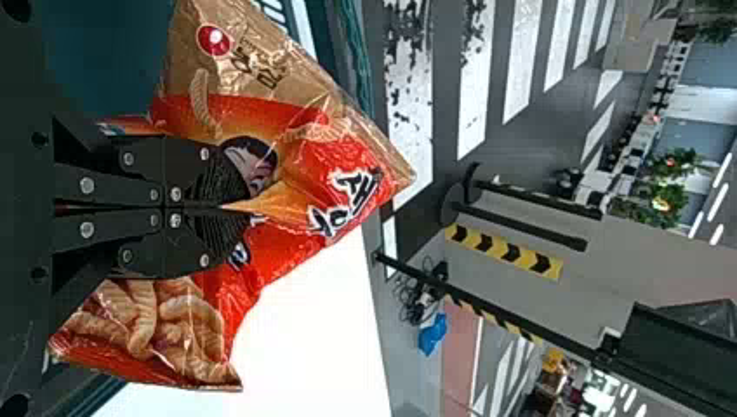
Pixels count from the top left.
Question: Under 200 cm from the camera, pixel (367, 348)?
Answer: yes

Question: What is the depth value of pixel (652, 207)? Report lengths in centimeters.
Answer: roughly 775.8 cm

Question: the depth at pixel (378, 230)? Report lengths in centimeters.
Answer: roughly 204.3 cm

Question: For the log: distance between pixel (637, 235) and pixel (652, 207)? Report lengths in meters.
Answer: roughly 6.661 m

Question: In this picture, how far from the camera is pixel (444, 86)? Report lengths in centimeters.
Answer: roughly 215.0 cm

